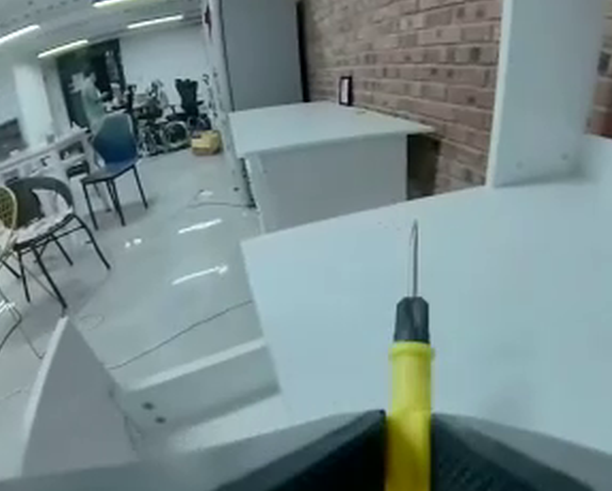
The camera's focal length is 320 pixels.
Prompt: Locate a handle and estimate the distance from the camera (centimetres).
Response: (412,445), 9 cm

